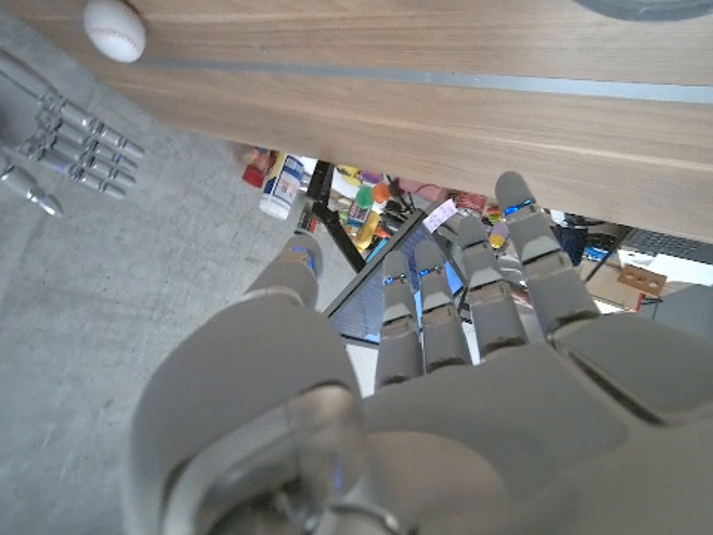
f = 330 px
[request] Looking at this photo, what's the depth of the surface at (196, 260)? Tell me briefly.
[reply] Relative to the camera, the surface at (196, 260) sits at a depth of 97.9 cm.
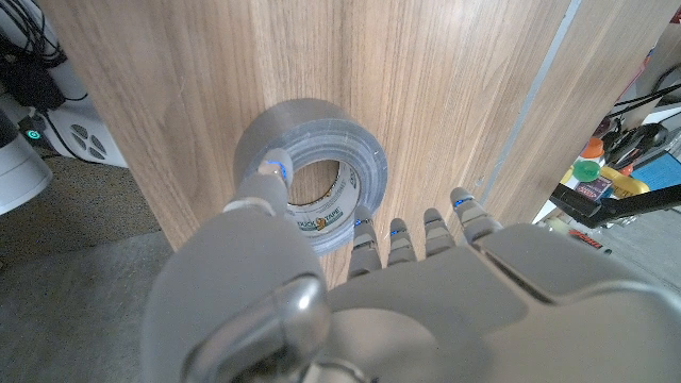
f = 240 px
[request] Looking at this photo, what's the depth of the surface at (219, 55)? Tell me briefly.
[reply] Relative to the camera, the surface at (219, 55) sits at a depth of 16.5 cm.
